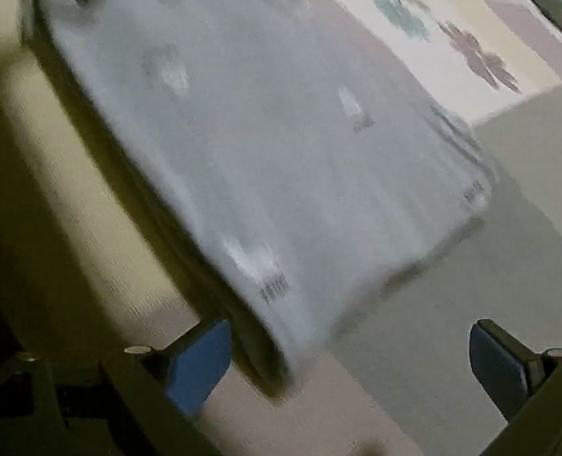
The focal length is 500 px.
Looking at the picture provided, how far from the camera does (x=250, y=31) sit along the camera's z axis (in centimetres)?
26.7

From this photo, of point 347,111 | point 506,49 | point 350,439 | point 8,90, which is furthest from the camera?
point 506,49

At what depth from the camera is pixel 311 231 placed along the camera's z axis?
21.8cm

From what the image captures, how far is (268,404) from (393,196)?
131 millimetres

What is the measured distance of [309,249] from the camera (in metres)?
0.212

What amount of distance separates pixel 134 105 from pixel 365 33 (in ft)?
0.797

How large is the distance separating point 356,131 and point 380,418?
0.154 meters

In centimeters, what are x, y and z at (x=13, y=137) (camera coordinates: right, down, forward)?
(-11.8, -3.8, 19.3)

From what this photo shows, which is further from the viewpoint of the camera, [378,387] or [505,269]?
[505,269]

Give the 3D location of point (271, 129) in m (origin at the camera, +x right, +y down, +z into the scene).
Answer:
(-0.005, -0.047, 0.235)

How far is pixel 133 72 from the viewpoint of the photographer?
8.40 inches

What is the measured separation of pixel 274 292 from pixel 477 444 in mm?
116

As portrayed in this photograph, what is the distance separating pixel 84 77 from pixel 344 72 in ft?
0.520

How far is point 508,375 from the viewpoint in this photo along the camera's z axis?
3.89 inches

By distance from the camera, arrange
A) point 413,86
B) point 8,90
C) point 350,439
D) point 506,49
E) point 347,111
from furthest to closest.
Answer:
point 506,49, point 413,86, point 347,111, point 8,90, point 350,439

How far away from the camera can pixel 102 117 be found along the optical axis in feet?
0.642

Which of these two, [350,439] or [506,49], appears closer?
[350,439]

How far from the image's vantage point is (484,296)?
25.7 cm

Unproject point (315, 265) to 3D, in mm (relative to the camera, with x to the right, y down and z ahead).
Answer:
(14, 16, 208)

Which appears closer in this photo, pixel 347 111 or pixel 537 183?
pixel 347 111

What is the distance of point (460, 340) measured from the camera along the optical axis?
9.02 inches

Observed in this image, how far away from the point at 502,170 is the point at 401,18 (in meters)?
0.188

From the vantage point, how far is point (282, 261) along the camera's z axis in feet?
0.649
